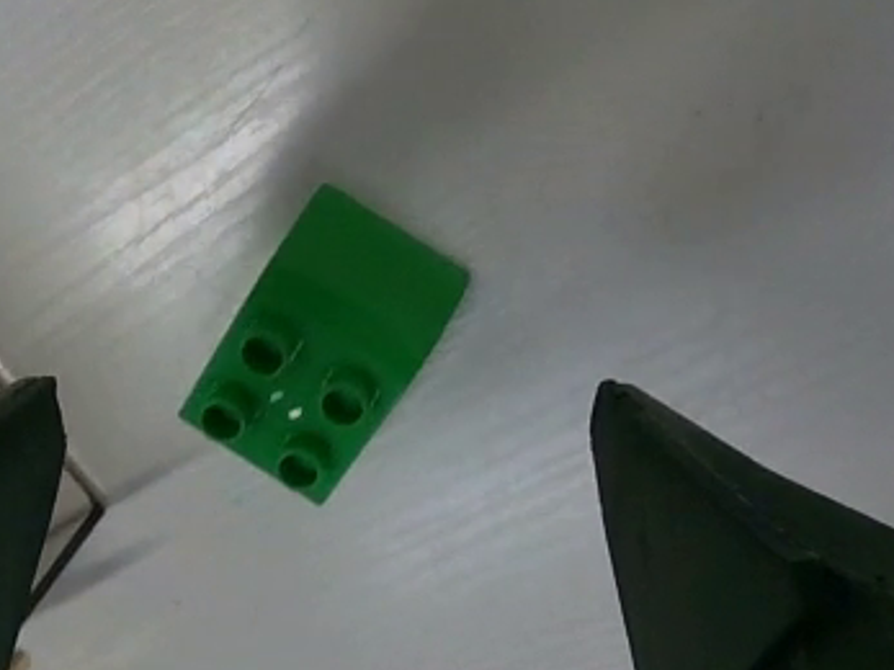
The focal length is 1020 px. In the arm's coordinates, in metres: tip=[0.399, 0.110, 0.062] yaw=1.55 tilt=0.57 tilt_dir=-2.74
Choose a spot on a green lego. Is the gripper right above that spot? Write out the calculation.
Green lego: at (349, 310)
Spot straight below the gripper: (366, 343)
Error right in the picture ≈ -0.003 m
Error up in the picture ≈ 0.005 m
Picture right, in the arm's axes = (cos(yaw), sin(yaw)) = (cos(1.55), sin(1.55)) = (0.021, 1.000)
Picture up, in the arm's axes = (-sin(yaw), cos(yaw)) = (-1.000, 0.021)
Move = error right × picture right + error up × picture up = -0.003 × (0.021, 1.000) + 0.005 × (-1.000, 0.021) = (-0.005, -0.003) m
Target = tip + move = (0.399, 0.110) + (-0.005, -0.003) = (0.394, 0.107) m
Distance to move = √((-0.005)² + (-0.003)²) = 0.006 m
Lined up (within 0.02 m)? 0.006 < 0.02, so yes
